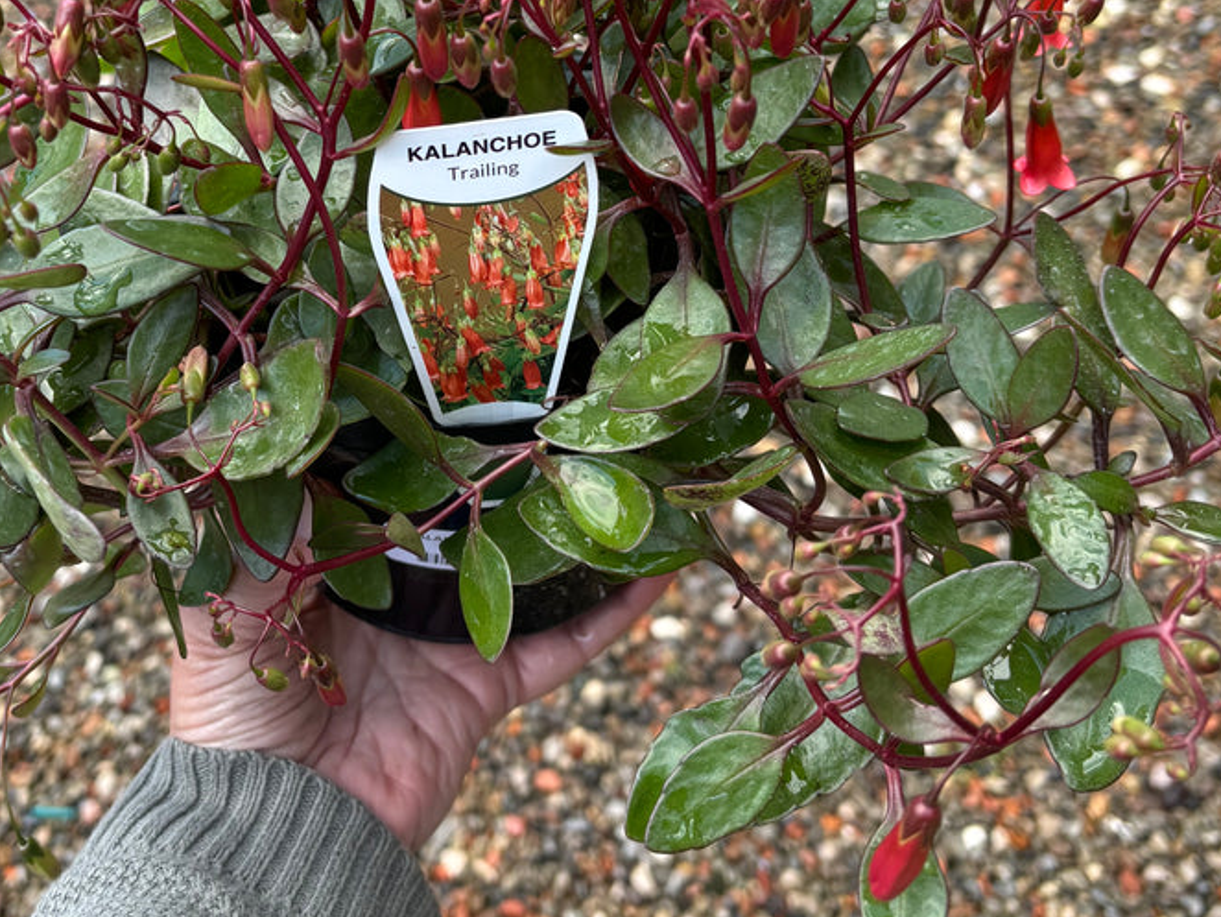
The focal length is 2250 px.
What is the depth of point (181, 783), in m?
0.742
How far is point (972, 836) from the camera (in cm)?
100.8
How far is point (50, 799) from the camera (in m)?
1.064
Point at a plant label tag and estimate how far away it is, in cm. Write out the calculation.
Pixel: (484, 257)
Edge pixels: (482, 423), (487, 120)
Apparent size = sqrt((487 - 482)^2 + (423 - 120)^2) = 303 px
Physical size: about 8.5 cm
Depth = focal length * physical size / apparent size = 2250 * 8.5 / 303 = 63.1 cm
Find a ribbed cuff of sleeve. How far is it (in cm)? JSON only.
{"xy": [283, 857], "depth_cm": 73.6}
